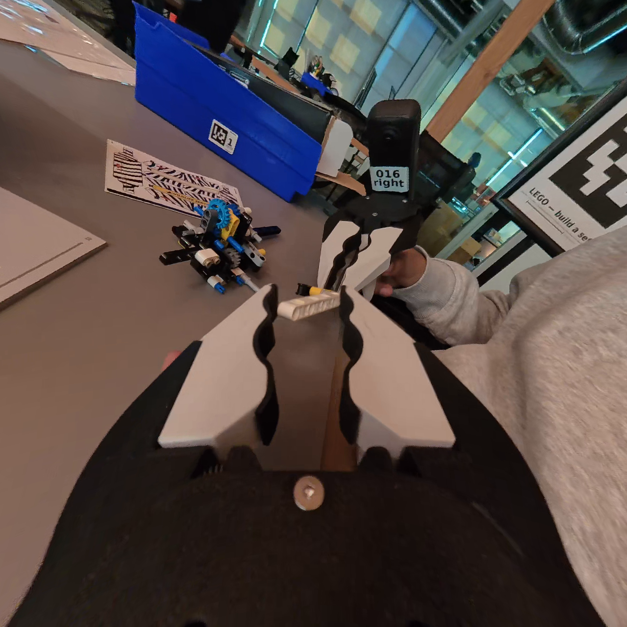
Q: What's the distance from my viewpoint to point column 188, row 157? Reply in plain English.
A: Estimated at 0.360m.
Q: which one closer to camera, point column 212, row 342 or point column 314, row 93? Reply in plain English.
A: Closer: point column 212, row 342
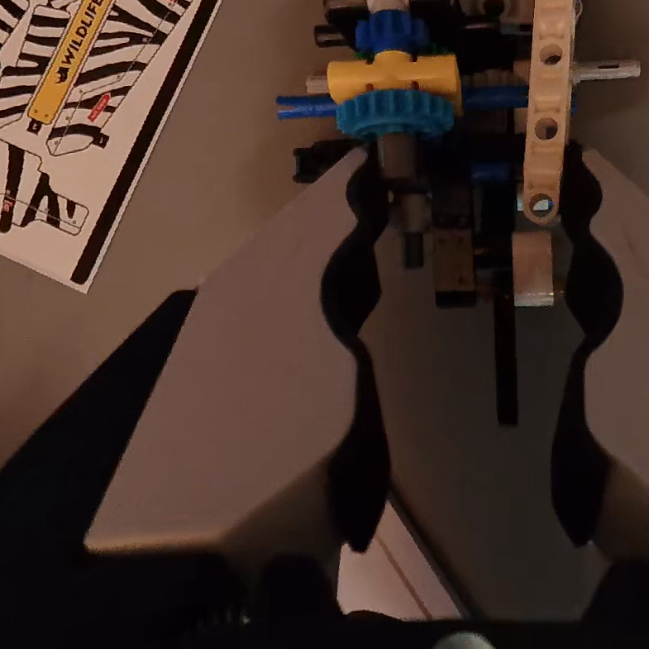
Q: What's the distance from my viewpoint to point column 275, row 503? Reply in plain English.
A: Estimated at 0.072m.
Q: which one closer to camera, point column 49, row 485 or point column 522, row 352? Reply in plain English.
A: Closer: point column 49, row 485
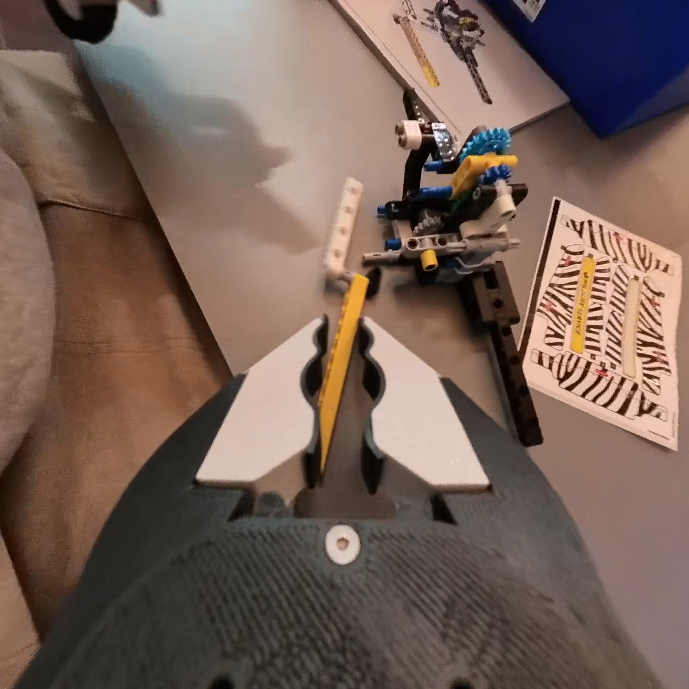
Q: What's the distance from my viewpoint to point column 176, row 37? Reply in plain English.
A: Estimated at 0.192m.
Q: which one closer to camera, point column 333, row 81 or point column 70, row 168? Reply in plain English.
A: Closer: point column 70, row 168
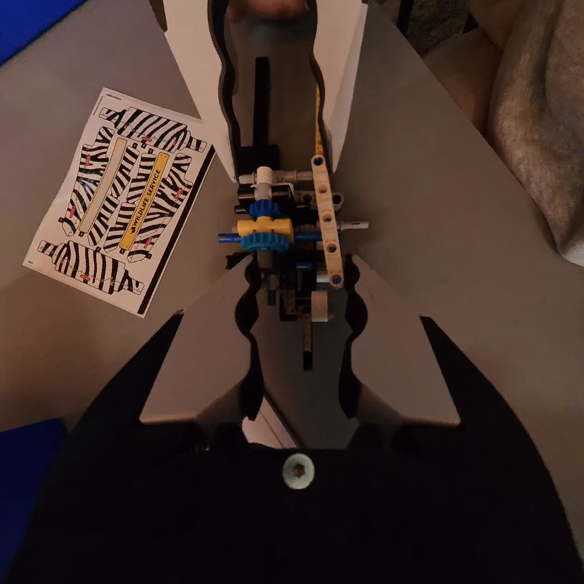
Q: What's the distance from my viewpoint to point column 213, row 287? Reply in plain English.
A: Estimated at 0.111m.
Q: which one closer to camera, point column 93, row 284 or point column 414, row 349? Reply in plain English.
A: Closer: point column 414, row 349
